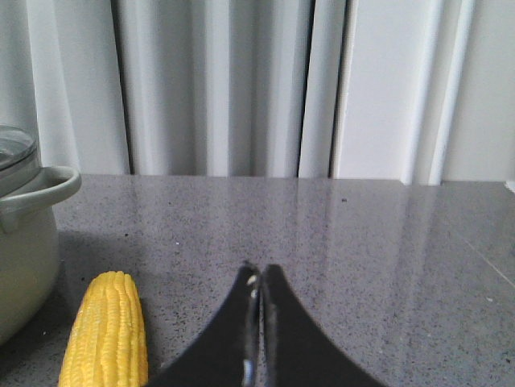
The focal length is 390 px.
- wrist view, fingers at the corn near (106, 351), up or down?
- Down.
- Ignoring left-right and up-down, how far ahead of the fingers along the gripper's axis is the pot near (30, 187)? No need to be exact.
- 18 centimetres.
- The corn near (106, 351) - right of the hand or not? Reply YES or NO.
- NO.
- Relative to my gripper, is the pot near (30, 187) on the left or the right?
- Left.
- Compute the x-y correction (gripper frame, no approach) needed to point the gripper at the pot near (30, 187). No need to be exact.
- 17 centimetres to the left; 3 centimetres down.
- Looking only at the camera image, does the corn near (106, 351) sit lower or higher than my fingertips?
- Lower.
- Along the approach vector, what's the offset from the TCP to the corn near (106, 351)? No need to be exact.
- 9 centimetres.
